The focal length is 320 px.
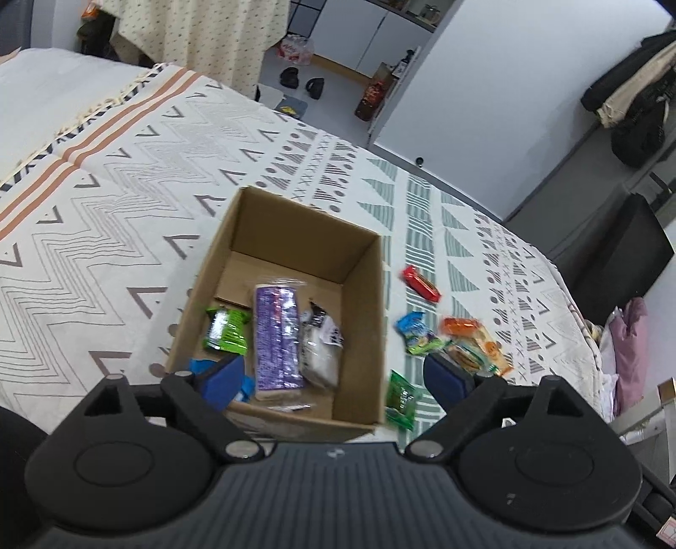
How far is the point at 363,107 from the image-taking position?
1.707 meters

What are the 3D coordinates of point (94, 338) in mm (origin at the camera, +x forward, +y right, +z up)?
(229, -225, -53)

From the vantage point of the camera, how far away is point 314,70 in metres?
2.040

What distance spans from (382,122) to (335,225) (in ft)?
4.652

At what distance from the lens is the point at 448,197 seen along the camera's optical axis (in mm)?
657

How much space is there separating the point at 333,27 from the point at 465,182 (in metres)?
1.681

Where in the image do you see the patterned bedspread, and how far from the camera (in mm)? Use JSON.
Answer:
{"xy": [106, 219], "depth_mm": 306}

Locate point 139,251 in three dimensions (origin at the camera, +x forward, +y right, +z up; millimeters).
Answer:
(303, -219, 34)

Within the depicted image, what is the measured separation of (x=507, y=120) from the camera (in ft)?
4.020

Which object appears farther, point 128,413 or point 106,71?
point 106,71

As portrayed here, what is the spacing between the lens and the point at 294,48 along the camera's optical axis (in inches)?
74.90

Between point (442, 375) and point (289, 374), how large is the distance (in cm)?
17.3

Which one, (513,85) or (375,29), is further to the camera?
(375,29)

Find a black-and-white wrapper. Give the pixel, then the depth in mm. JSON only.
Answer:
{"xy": [323, 349], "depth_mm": 273}

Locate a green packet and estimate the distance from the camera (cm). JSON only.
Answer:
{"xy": [225, 331], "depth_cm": 26.5}

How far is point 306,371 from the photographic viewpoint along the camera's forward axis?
0.838 feet

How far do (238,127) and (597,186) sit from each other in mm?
1455

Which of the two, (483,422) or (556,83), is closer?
(483,422)

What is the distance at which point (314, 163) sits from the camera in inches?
21.37

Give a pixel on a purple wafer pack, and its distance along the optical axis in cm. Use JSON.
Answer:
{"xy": [276, 338], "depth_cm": 27.8}

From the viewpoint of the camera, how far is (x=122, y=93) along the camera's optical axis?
441mm
